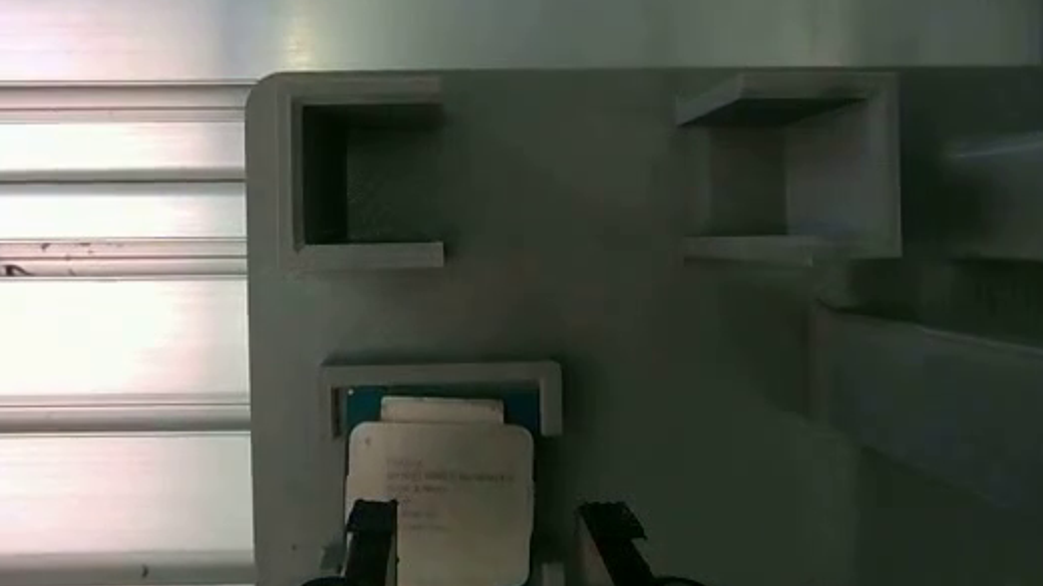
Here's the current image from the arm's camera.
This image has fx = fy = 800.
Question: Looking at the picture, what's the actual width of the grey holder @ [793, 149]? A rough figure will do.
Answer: 2 inches.

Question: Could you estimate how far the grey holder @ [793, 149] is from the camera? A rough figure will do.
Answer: 8 inches.

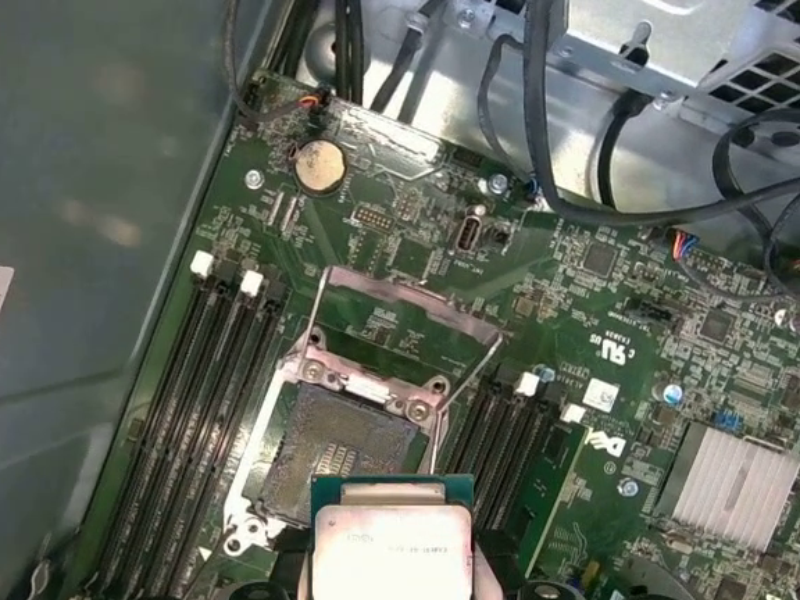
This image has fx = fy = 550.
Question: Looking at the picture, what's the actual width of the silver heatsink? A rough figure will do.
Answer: 2 inches.

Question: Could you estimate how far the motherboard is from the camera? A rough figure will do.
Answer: 9 inches.

